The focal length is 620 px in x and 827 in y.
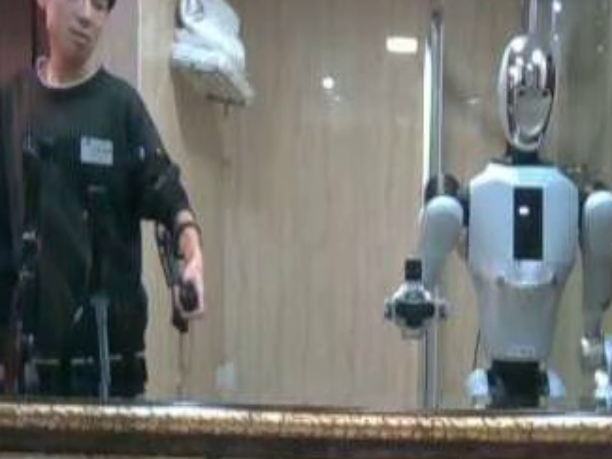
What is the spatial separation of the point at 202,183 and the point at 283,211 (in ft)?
1.437

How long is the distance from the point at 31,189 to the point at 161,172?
312 millimetres

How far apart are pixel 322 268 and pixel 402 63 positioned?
861 mm

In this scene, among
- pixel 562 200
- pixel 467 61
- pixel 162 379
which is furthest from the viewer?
pixel 467 61

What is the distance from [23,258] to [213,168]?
4.503 ft

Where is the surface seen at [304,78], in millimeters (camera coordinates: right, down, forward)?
(9, -563, 3188)

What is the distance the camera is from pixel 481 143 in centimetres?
291.3

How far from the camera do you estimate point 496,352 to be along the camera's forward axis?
1.537 meters

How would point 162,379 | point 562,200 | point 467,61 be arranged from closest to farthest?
1. point 562,200
2. point 162,379
3. point 467,61

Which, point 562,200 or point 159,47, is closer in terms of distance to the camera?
point 562,200

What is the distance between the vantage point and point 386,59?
3119 mm

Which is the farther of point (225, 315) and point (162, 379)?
point (225, 315)

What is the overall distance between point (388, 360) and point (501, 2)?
1.336 metres

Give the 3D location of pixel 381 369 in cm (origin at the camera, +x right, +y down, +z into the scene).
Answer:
(37.4, 51.3, 299.1)

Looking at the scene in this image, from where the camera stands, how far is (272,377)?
3.038 meters

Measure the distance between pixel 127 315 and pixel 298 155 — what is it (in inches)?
60.61

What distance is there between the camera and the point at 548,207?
5.051 ft

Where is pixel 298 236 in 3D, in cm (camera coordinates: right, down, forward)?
(-2.2, 2.5, 312.3)

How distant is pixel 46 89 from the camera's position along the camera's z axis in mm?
1815

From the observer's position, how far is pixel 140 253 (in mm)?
1829

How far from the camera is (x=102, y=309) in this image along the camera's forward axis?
171.8cm

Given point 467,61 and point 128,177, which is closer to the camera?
point 128,177

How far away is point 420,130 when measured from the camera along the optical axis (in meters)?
3.071
